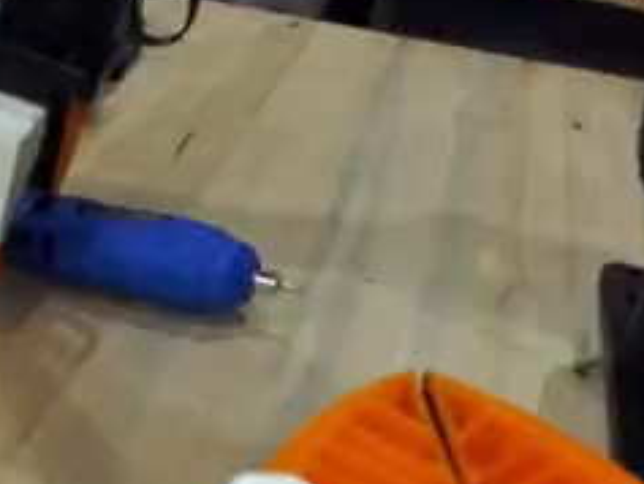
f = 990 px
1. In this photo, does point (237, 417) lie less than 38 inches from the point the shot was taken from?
Yes.
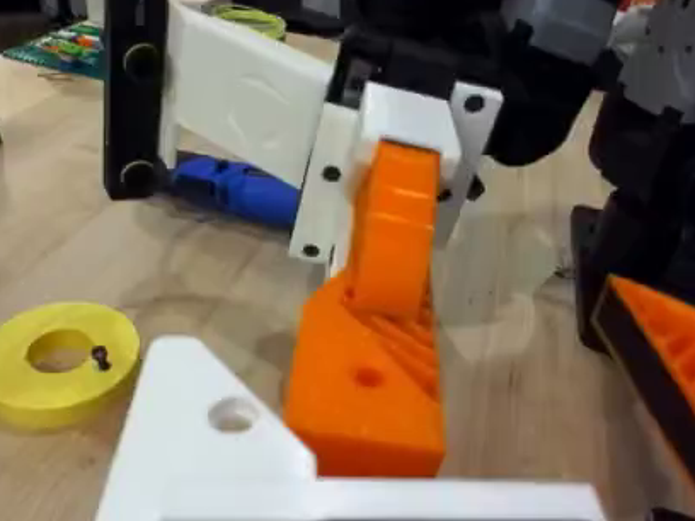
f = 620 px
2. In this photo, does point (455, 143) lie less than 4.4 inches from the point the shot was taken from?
No.
